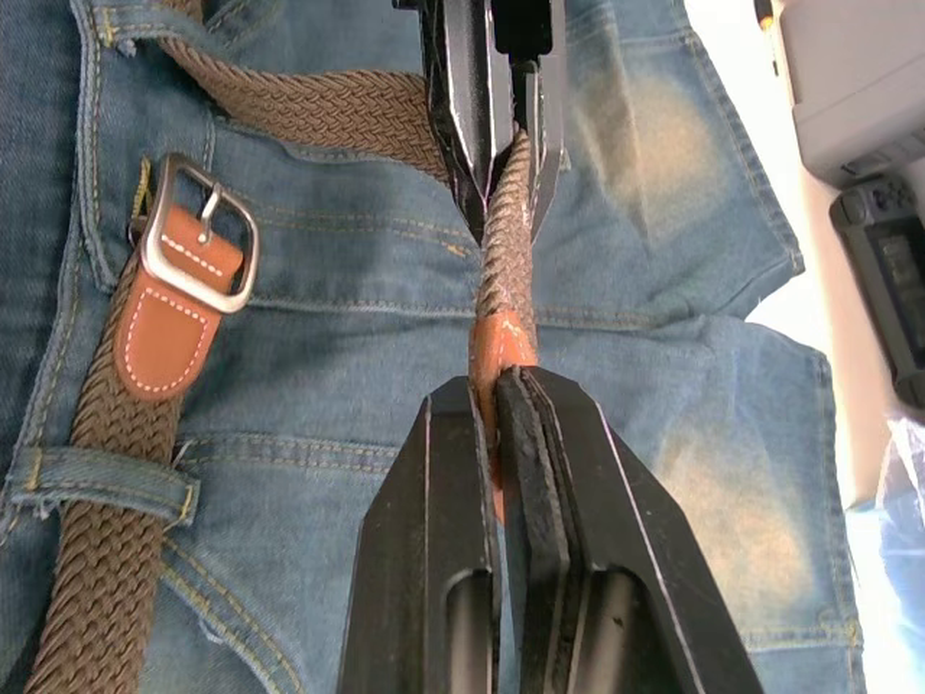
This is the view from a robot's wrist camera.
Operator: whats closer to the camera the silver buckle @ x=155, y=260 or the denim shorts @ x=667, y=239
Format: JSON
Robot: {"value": "silver buckle"}
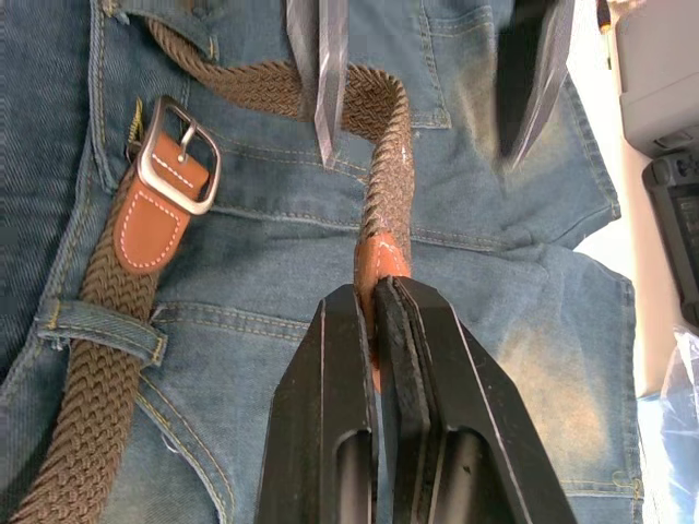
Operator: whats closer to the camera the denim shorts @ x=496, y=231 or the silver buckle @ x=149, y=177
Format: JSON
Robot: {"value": "silver buckle"}
